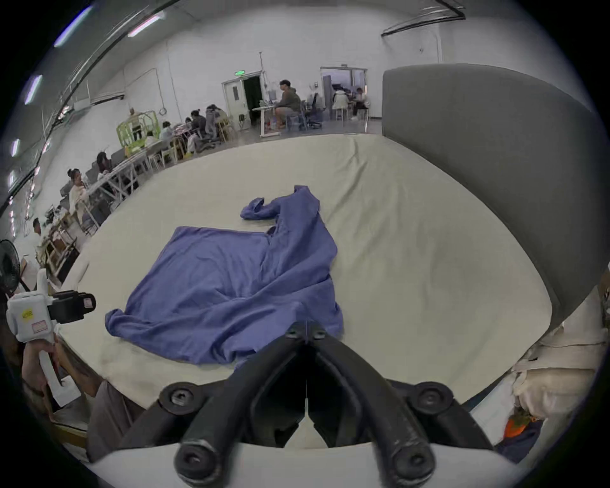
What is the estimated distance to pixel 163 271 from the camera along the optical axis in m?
0.336

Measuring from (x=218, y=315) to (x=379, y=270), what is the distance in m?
0.281

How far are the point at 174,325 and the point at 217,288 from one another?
11.0cm

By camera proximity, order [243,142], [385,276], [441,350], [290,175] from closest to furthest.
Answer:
[441,350] < [385,276] < [290,175] < [243,142]

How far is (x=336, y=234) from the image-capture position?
1.217 feet

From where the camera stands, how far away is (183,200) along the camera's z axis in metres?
0.595

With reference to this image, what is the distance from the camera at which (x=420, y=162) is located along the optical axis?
670 mm

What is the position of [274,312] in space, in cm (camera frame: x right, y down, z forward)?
(-3.6, 7.8, 19.7)

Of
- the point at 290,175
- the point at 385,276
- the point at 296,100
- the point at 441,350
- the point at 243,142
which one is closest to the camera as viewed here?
the point at 441,350

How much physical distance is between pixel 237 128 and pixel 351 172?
6723mm

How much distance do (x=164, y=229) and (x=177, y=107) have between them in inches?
304.57

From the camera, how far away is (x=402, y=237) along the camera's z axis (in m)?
0.349

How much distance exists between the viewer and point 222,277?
31.1 cm

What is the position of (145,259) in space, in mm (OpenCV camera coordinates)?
(-449, 42, 377)

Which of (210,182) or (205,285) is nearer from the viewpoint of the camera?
(205,285)

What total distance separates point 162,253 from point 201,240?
13.0cm

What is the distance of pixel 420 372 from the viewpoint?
170 millimetres

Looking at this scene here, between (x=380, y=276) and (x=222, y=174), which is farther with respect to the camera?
(x=222, y=174)

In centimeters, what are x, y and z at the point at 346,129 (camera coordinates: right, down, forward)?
(103.5, -287.3, 388.1)

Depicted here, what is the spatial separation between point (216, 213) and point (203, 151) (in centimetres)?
474.5

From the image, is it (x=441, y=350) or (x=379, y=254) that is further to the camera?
(x=379, y=254)

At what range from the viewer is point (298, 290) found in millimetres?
275

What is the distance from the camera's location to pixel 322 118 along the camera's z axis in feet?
15.810
